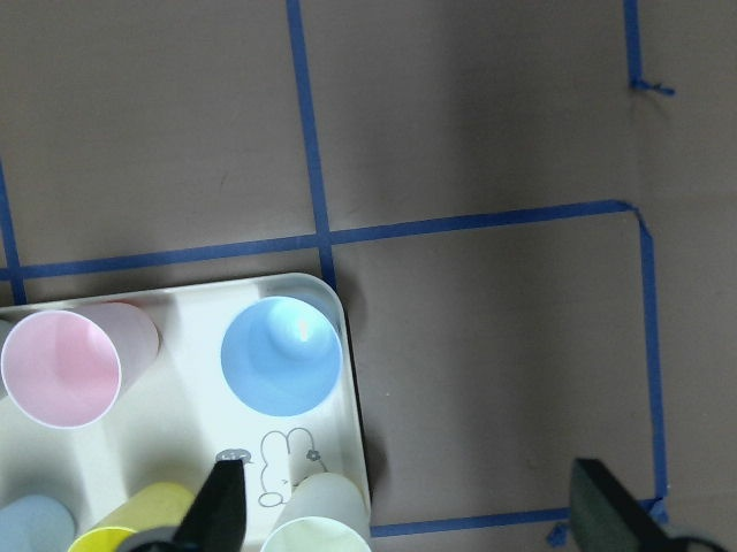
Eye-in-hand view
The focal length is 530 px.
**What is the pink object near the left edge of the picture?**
It is a pink cup.

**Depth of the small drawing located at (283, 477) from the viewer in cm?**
42.6 cm.

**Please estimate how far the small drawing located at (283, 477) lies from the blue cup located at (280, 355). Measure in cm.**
10.2 cm.

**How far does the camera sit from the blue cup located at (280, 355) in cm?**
40.6 cm.

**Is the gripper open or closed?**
The gripper is open.

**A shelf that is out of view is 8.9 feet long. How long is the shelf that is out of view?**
8.9 feet

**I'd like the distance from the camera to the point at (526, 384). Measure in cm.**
41.4 cm.

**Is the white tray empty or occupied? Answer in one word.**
Occupied

